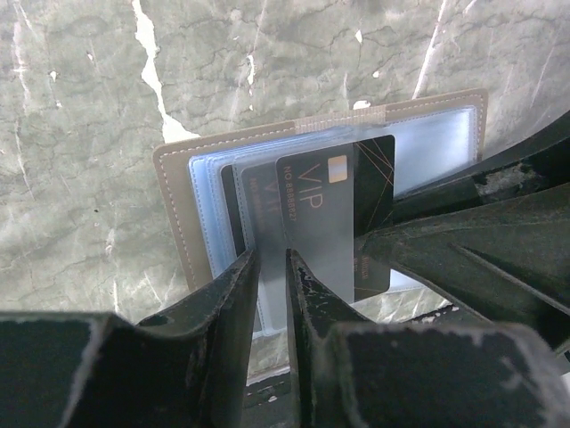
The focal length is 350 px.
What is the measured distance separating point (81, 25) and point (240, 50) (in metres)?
0.05

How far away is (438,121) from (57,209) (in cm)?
17.2

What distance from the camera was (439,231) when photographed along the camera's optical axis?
0.440ft

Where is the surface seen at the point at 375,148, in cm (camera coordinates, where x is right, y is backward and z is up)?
(3.9, -15.1, 2.9)

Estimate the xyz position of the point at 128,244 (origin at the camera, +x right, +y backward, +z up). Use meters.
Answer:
(-0.065, -0.145, -0.012)

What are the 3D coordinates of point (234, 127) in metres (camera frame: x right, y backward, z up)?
(-0.020, -0.141, 0.036)

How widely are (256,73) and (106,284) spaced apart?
10.8 centimetres

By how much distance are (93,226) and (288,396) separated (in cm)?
14.8

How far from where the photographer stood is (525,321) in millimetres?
136

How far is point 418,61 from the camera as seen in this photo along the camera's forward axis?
158 millimetres

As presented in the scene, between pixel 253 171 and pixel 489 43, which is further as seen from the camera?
pixel 489 43

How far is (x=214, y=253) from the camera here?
0.16 meters

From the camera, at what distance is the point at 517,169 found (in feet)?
0.46

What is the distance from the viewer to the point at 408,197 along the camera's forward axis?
0.17 metres

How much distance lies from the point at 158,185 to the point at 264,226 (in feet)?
0.15

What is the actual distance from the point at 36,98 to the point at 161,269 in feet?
0.26

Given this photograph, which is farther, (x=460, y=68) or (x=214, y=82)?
(x=460, y=68)

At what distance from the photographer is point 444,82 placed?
0.17 m

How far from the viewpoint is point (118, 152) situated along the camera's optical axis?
0.13m

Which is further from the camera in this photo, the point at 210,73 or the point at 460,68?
the point at 460,68

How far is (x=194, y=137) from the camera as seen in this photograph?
5.43 inches
